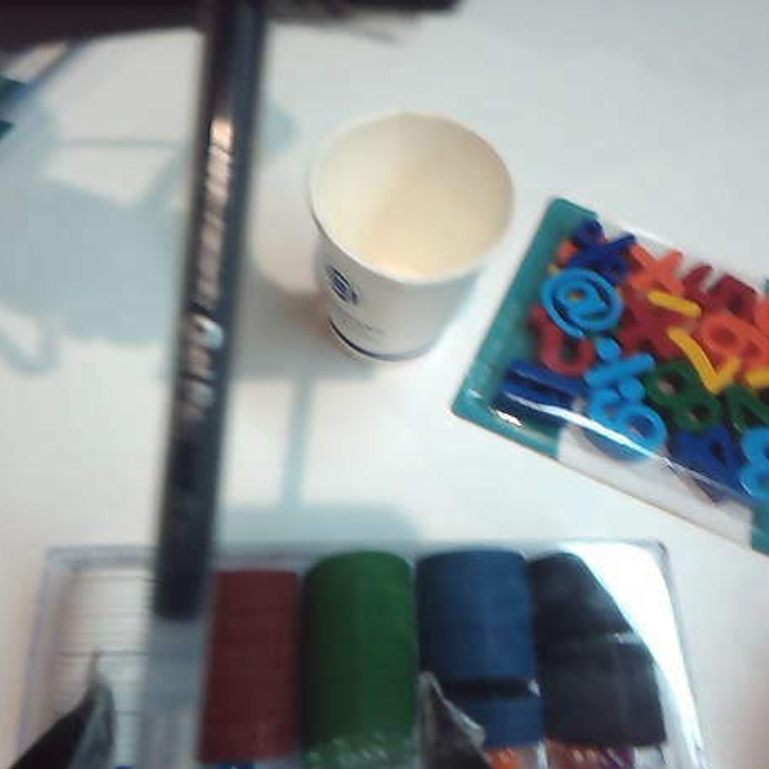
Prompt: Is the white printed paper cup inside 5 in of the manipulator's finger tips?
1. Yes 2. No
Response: 2. No

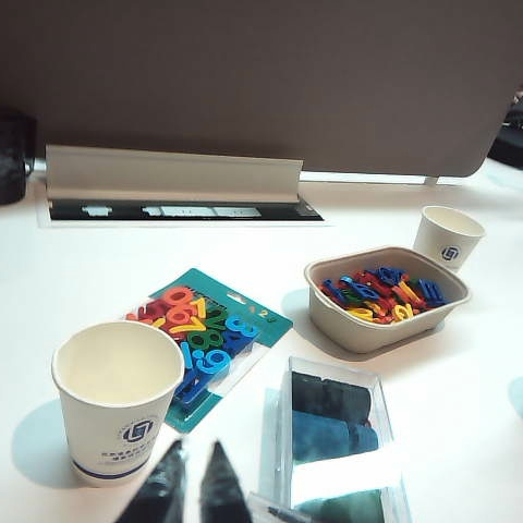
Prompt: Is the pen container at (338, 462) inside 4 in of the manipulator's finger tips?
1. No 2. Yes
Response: 1. No

